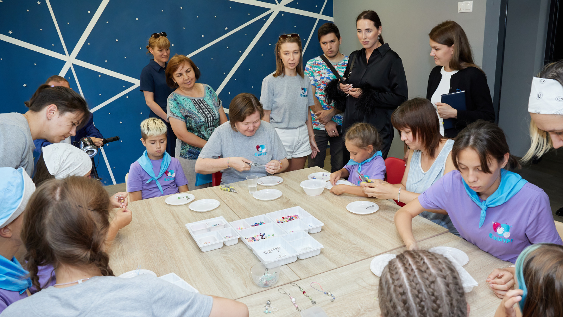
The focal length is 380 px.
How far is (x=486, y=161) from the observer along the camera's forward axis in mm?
1430

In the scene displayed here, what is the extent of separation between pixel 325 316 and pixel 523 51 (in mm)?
4023

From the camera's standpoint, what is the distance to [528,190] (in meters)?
1.44

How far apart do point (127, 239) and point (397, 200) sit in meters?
1.50

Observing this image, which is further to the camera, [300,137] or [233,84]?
[233,84]

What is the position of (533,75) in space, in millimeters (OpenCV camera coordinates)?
(2721, -893, 4051)

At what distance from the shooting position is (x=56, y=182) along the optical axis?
3.41 feet

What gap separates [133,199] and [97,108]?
7.42 feet

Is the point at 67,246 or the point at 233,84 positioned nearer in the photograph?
the point at 67,246

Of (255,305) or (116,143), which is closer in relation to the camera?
(255,305)

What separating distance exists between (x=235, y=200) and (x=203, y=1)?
10.7ft

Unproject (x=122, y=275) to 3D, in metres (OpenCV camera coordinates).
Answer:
(-0.62, 0.46, 1.47)

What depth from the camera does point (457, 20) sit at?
3645 millimetres

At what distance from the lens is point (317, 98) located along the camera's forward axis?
3711 mm

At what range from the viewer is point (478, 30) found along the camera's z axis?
3463 mm

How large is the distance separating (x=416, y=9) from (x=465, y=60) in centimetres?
161

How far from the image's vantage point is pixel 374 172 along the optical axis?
7.90ft

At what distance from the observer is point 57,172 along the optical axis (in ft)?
5.76

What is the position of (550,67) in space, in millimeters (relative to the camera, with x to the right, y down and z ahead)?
(944, -321, 1319)

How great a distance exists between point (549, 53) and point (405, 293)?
164 inches

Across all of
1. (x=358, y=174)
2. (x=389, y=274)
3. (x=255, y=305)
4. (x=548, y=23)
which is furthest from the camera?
(x=548, y=23)

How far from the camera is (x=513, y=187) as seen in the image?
4.79ft

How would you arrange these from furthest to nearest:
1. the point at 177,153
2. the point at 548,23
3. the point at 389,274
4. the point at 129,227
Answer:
the point at 548,23 > the point at 177,153 > the point at 129,227 > the point at 389,274
